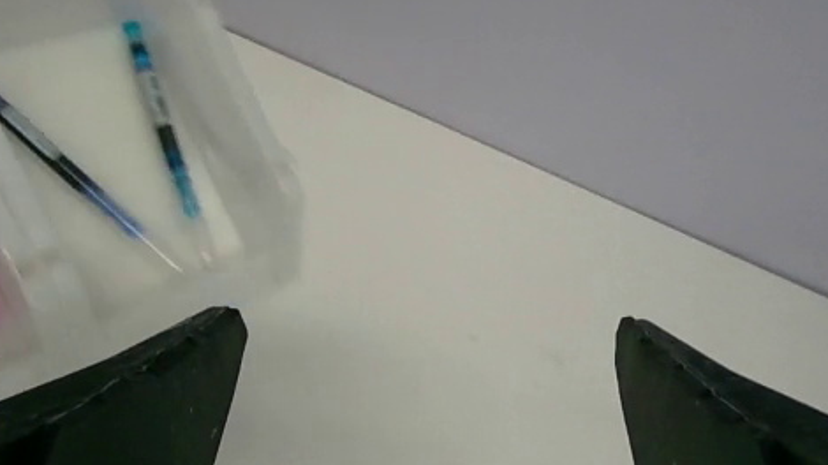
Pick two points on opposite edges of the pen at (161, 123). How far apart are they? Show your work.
Actual size ~ 13.5 cm
Opposite edges: (128, 20), (207, 261)
Apparent size = sqrt((207 - 128)**2 + (261 - 20)**2) = 254 px
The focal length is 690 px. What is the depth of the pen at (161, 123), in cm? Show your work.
Distance from the camera = focal length * actual size / apparent size = 690 * 13.5 / 254 = 36.7 cm
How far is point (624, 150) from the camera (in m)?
0.487
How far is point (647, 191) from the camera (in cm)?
54.9
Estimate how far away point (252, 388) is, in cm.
39.1
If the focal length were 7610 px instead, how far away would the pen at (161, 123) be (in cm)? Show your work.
Distance from the camera = focal length * actual size / apparent size = 7610 * 13.5 / 254 = 404.5 cm
